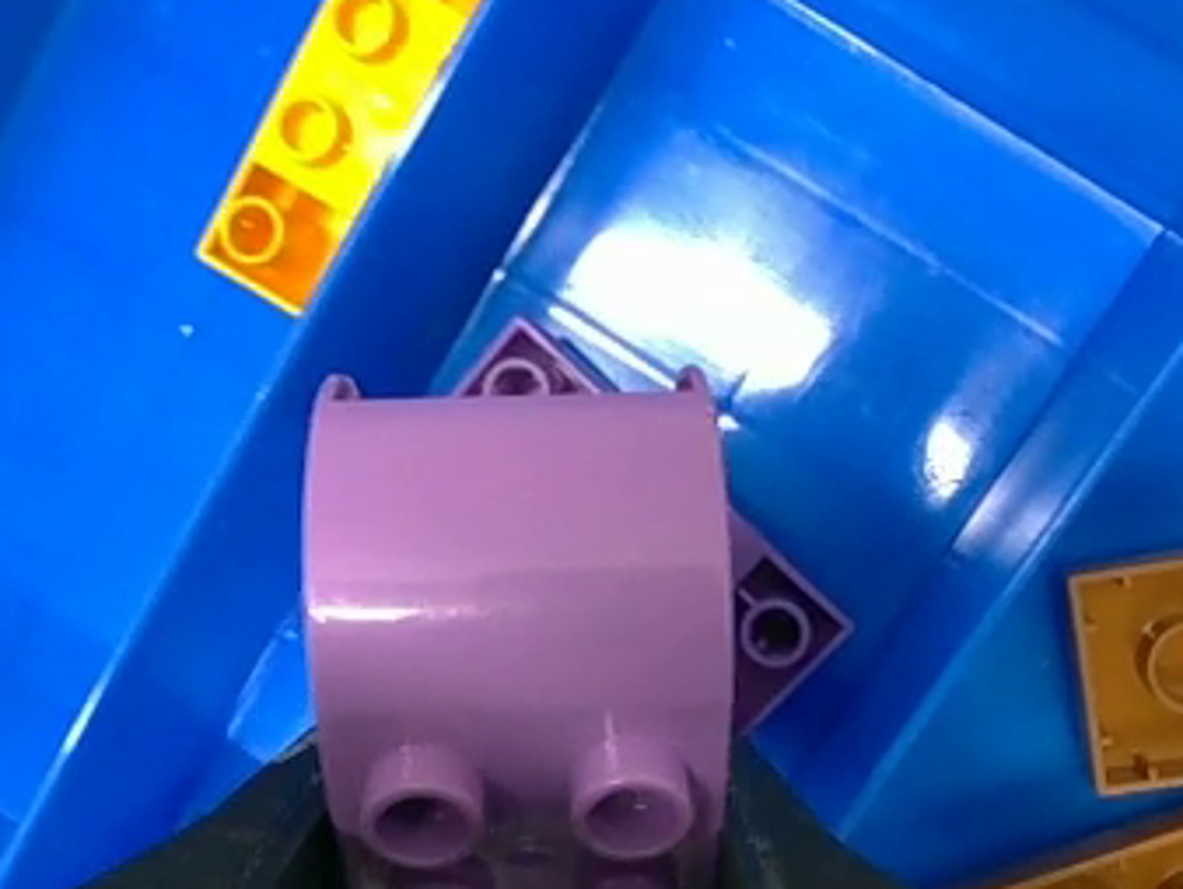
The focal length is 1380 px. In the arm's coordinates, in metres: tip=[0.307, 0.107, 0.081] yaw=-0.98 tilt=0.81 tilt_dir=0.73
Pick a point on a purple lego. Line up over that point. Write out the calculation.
Purple lego: pixel (516, 554)
Spot straight below the gripper: (535, 757)
Error right in the image ≈ 0.007 m
Error up in the image ≈ 0.024 m
Image right, in the arm's axes = (cos(yaw), sin(yaw)) = (cos(-0.98), sin(-0.98)) = (0.557, -0.830)
Image up, in the arm's axes = (-sin(yaw), cos(yaw)) = (0.830, 0.557)
Move = error right × image right + error up × image up = 0.007 × (0.557, -0.830) + 0.024 × (0.830, 0.557) = (0.024, 0.008) m
Target = tip + move = (0.307, 0.107) + (0.024, 0.008) = (0.331, 0.115) m
Length of the move = √(0.024² + 0.008²) = 0.025 m
Already lined up (within 0.02 m)? 0.025 ≥ 0.02, so no
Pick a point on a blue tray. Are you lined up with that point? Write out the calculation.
Blue tray: pixel (1086, 208)
Spot straight below the gripper: (535, 757)
Error right in the image ≈ 0.066 m
Error up in the image ≈ 0.069 m
Image right, in the arm's axes = (cos(yaw), sin(yaw)) = (cos(-0.98), sin(-0.98)) = (0.557, -0.830)
Image up, in the arm's axes = (-sin(yaw), cos(yaw)) = (0.830, 0.557)
Move = error right × image right + error up × image up = 0.066 × (0.557, -0.830) + 0.069 × (0.830, 0.557) = (0.094, -0.016) m
Target = tip + move = (0.307, 0.107) + (0.094, -0.016) = (0.401, 0.091) m
Length of the move = √(0.094² + (-0.016)²) = 0.095 m
Lined up (within 0.02 m)? 0.095 ≥ 0.02, so no
